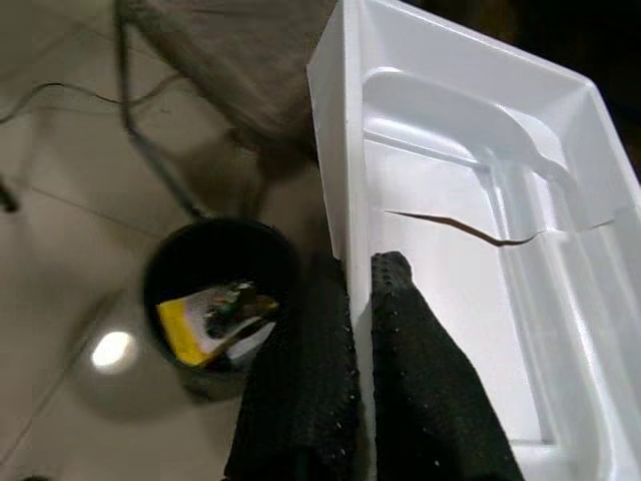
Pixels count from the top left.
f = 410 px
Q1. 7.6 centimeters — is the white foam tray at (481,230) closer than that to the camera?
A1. No

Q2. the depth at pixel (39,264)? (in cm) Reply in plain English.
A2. The range from the camera to pixel (39,264) is 80.0 centimeters.

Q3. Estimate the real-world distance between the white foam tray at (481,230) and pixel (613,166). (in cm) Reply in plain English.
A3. In the real scene, the white foam tray at (481,230) and pixel (613,166) are separated by 5.2 centimeters, point to point.

